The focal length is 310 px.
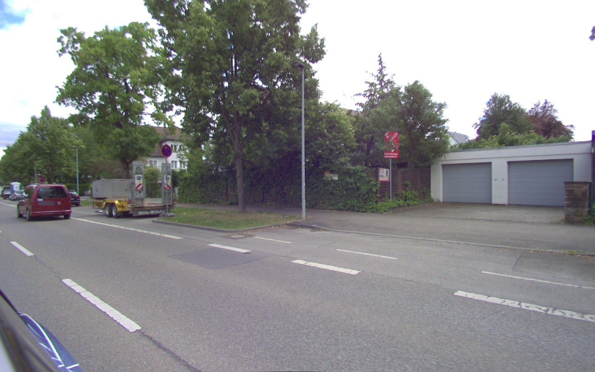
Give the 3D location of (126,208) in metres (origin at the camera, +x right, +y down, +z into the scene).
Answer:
(-8.23, 1.12, 15.29)

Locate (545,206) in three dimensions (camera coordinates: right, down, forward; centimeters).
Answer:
(1089, 90, 1334)

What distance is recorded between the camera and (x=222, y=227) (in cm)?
1074

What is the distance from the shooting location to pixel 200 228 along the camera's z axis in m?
11.1

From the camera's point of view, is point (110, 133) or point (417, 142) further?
point (110, 133)

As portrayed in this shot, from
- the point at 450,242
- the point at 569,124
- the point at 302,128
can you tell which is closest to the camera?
the point at 450,242

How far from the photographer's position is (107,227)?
40.1 feet

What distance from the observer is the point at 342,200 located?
14.8 m

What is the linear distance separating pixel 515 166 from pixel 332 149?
337 inches

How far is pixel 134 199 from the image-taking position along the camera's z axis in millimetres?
18978

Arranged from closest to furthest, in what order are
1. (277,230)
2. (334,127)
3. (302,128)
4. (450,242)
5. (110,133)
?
(450,242) < (277,230) < (302,128) < (334,127) < (110,133)

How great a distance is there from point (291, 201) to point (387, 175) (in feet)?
17.9

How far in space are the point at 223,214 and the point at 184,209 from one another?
6239 millimetres

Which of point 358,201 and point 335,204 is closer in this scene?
point 358,201

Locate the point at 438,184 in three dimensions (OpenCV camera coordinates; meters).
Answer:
(7.85, -0.04, 16.60)

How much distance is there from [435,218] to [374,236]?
3562 mm

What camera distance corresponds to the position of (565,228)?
332 inches

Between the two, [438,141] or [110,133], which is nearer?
[438,141]

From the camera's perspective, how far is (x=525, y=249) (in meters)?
6.85

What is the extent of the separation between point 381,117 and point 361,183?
118 inches

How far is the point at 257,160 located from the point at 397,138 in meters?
8.70

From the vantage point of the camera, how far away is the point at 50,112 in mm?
41456

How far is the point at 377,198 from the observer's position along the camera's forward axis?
44.5 ft
